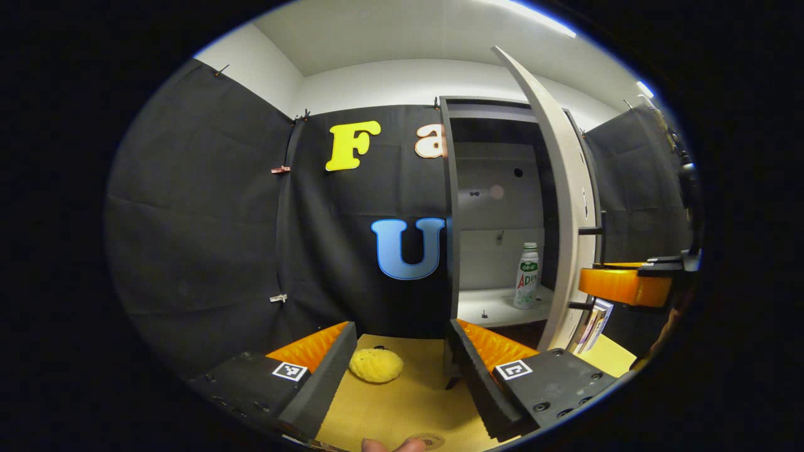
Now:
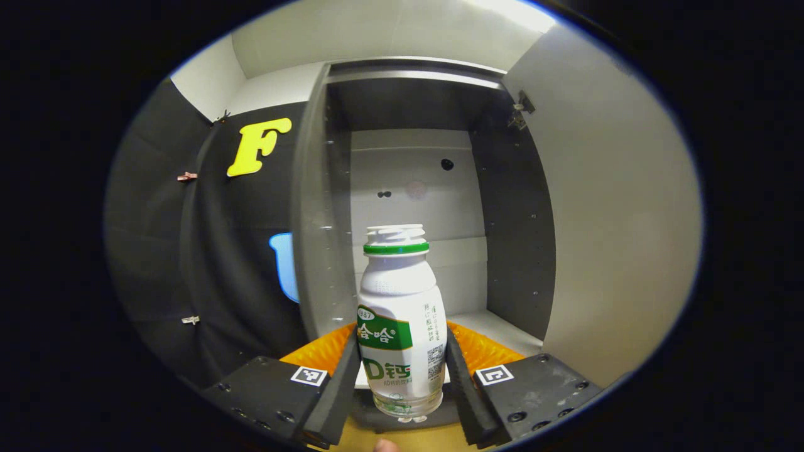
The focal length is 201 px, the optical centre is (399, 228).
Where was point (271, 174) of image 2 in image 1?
[368, 169]
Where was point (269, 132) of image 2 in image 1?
[361, 133]
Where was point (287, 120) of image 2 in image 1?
[376, 123]
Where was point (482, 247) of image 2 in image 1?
[541, 235]
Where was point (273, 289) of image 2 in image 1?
[370, 267]
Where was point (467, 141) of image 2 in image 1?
[532, 154]
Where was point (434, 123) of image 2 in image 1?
[508, 139]
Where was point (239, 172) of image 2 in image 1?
[338, 167]
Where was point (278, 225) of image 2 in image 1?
[379, 213]
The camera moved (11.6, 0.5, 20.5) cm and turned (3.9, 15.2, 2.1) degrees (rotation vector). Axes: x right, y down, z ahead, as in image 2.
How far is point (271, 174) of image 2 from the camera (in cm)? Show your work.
In image 1: (368, 169)
Lens distortion: too large to triangulate
Depth by eye ~ 64.4 cm
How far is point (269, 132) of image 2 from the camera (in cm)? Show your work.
In image 1: (361, 133)
Lens distortion: too large to triangulate
Depth by eye ~ 65.4 cm
